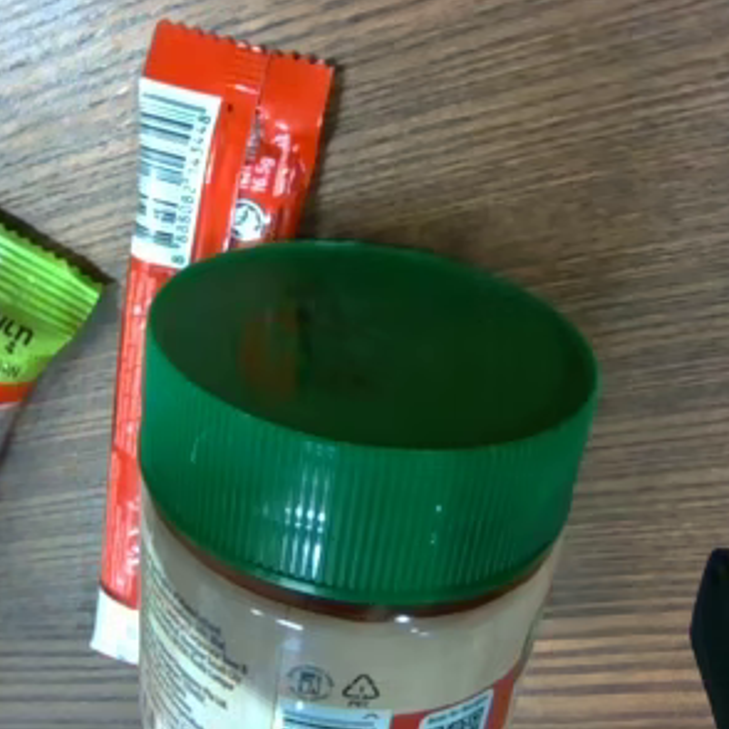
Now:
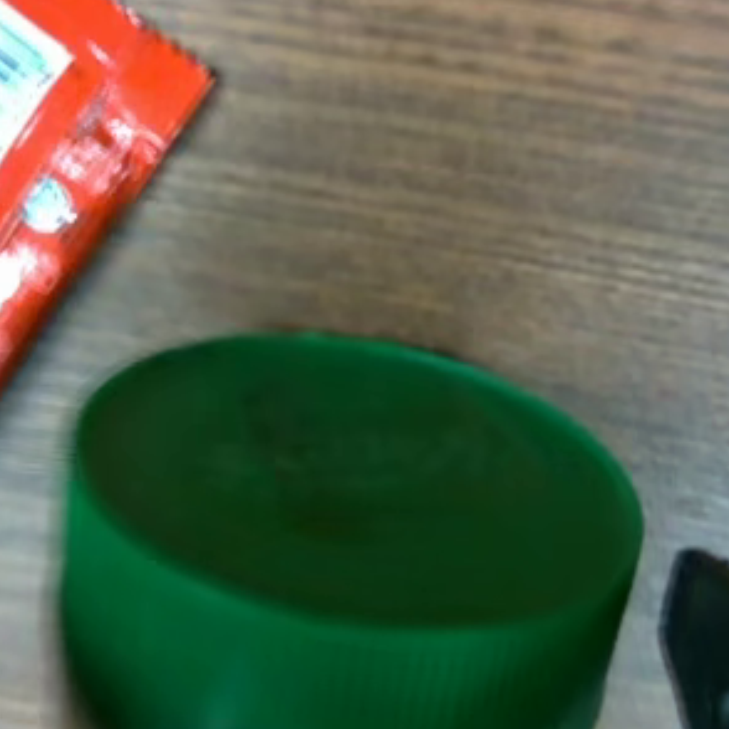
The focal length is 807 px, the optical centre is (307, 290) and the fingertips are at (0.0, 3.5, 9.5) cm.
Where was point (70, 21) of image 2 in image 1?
[210, 72]
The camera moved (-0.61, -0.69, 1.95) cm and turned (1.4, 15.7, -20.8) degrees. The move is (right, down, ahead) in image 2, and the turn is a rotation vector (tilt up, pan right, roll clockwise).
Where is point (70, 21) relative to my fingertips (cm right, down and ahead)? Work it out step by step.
Same point in image 1: (210, 72)
Lens distortion: small
With the camera's turn undone = (210, 72) rotated by (-1.4, -15.7, 20.8) degrees = (67, 18)
Parallax in x = 67 - 70 = -3 px, too small to triangulate
Depth by eye ≈ 11.6 cm
Right of the camera = (x - centre x) · depth / focal length = (70 - 307) · 11.6 / 807 = -3.4 cm
Down from the camera = (y - centre y) · depth / focal length = (21 - 290) · 11.6 / 807 = -3.9 cm
From the fingertips = (right, down, depth) - fingertips = (-3.4, -3.9, 11.6) - (0.0, 3.5, 9.5) = (-3.4, -7.4, 2.1) cm
Would the fingertips close on that exact spot? no
